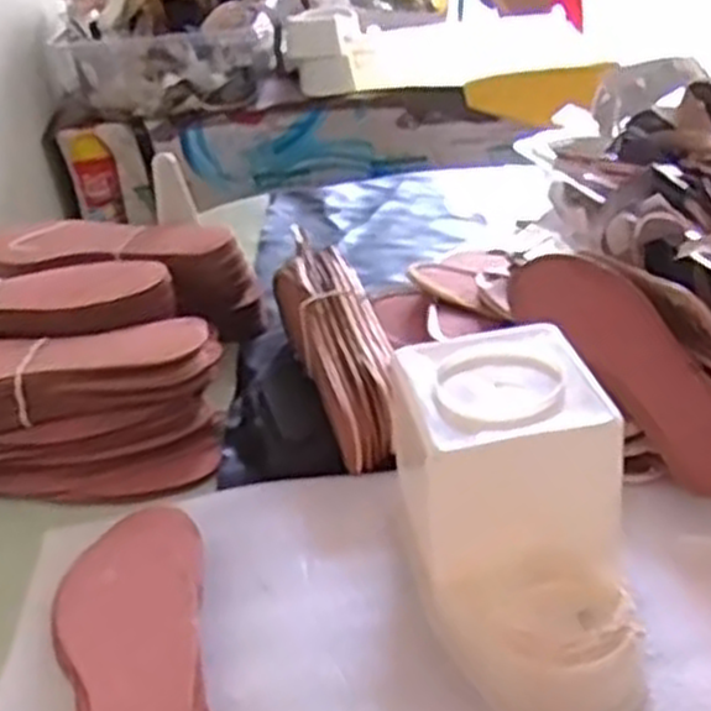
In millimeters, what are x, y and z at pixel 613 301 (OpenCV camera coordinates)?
(168, -35, 625)

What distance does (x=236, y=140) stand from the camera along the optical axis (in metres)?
1.25

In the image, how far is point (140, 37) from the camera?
4.132ft

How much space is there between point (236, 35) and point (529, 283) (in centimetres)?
75.7

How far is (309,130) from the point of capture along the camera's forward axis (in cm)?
125.5

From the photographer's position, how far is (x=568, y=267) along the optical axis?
0.67 metres

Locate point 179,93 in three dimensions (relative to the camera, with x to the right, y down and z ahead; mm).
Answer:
(-219, -328, 1249)

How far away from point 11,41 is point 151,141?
7.81 inches

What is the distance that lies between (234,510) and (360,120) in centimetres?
78.3

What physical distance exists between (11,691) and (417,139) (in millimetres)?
929

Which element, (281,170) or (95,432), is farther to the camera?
(281,170)

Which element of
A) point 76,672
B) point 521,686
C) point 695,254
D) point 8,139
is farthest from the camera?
point 8,139

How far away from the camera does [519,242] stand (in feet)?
3.03

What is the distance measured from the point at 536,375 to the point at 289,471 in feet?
0.68

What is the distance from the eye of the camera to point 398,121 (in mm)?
1255

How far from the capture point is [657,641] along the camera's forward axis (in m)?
0.47

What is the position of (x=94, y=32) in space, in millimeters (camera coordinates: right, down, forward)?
(-330, -408, 1272)

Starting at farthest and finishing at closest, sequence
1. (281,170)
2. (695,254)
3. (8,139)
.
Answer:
1. (281,170)
2. (8,139)
3. (695,254)

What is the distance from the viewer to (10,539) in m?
0.64

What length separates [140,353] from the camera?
65.5cm

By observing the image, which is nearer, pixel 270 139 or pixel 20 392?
pixel 20 392

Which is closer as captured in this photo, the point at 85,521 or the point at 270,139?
the point at 85,521

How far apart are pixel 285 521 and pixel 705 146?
17.78 inches
